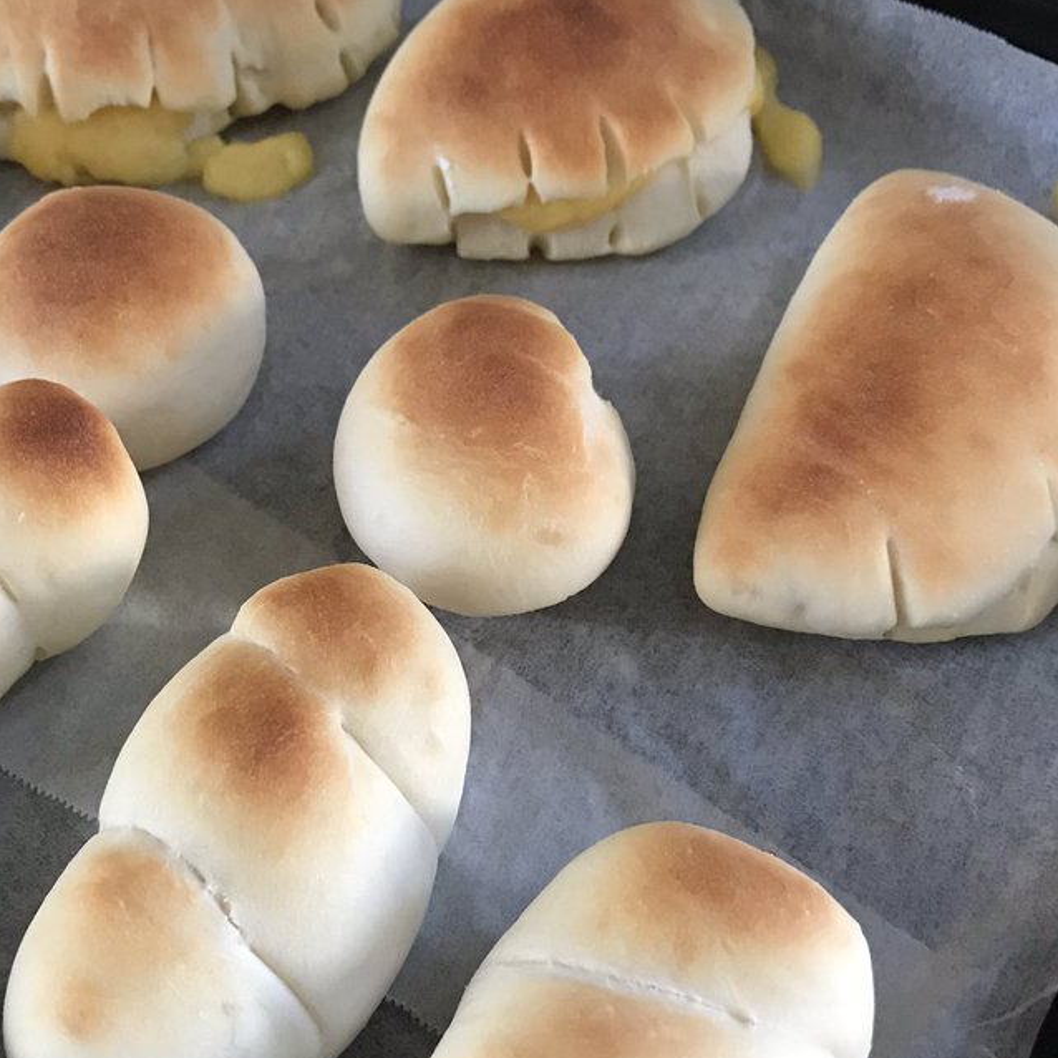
real length of the yellow custard cream at (155, 153) (cm)?
=> Roughly 6.1 centimetres.
